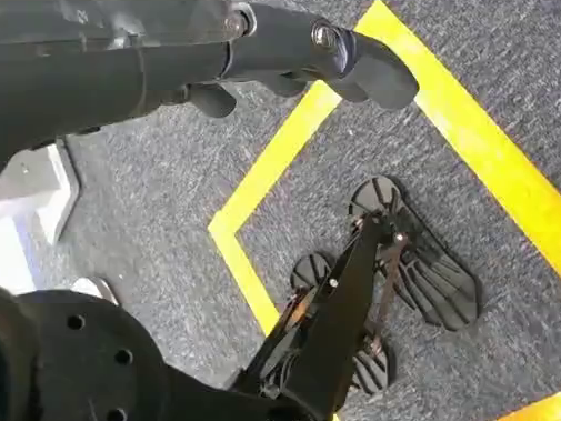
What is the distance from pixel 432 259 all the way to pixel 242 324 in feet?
0.65

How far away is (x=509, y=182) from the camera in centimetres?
33.2

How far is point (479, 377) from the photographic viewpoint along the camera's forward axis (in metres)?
0.36

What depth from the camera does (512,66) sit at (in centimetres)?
32.4

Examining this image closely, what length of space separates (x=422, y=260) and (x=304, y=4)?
0.23m

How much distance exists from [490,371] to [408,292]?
7.9 cm

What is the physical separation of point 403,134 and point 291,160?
0.333 feet

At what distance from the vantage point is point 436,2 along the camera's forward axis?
0.35 metres

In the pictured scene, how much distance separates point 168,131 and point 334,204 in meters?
0.20

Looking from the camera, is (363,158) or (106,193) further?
(106,193)

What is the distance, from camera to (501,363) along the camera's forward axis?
347 mm

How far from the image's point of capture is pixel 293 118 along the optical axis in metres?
0.42

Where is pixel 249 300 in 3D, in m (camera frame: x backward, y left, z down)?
(-0.461, 0.029, 0.085)

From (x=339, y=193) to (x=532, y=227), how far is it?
146 millimetres

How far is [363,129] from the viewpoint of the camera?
1.260ft

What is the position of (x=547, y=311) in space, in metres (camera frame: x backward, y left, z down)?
(-0.328, -0.182, 0.069)

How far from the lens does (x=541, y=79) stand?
0.32 m

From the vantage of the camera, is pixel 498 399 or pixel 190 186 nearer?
pixel 498 399

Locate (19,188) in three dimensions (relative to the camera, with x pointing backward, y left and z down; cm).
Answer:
(-64.7, 35.1, -3.0)

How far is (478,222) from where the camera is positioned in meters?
0.35

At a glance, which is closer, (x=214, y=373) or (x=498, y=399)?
(x=498, y=399)
